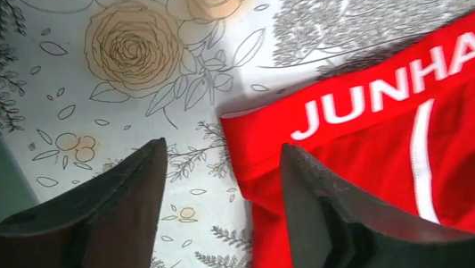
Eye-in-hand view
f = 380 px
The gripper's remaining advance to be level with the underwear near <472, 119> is 2.0 inches.
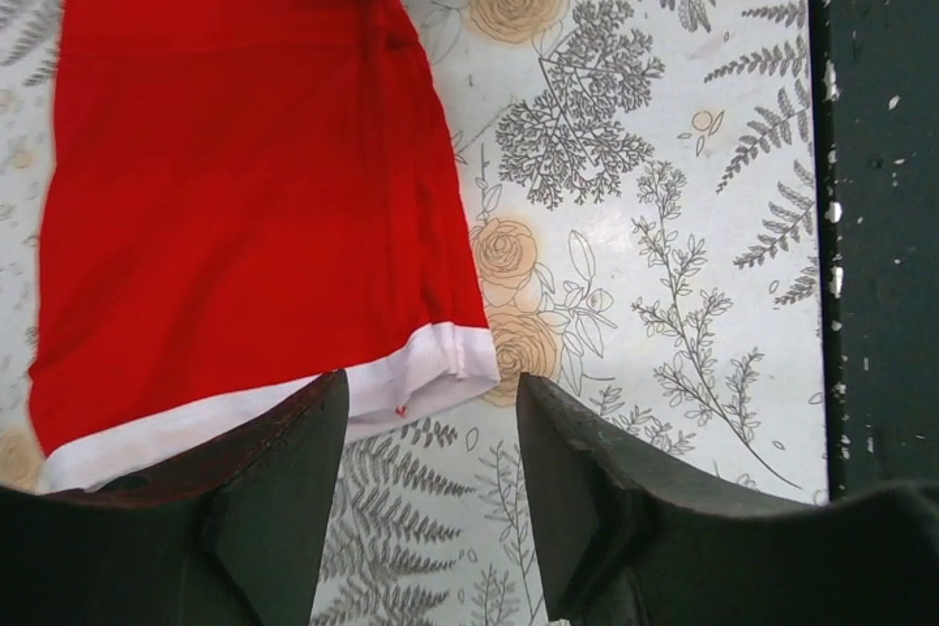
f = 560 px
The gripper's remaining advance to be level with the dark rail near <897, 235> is 2.7 inches.
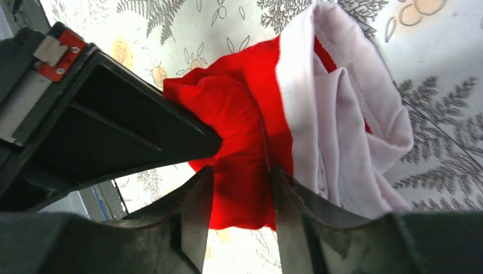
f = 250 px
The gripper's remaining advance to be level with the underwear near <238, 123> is 0.5 inches.
